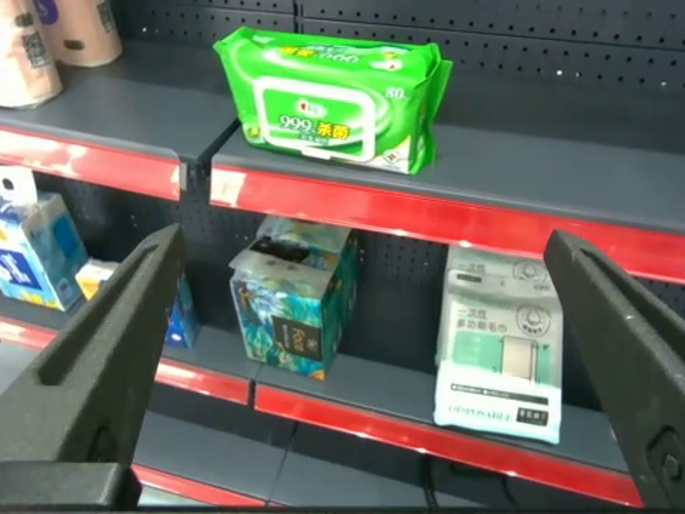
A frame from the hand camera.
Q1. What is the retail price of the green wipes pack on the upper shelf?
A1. The photo cannot tell.

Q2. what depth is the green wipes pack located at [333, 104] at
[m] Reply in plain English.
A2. Roughly 0.396 meters from the viewpoint.

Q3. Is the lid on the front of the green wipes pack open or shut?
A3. Shut.

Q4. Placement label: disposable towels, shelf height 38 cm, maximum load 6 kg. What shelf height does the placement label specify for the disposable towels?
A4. 38 cm.

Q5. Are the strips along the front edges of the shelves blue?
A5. No, they are red.

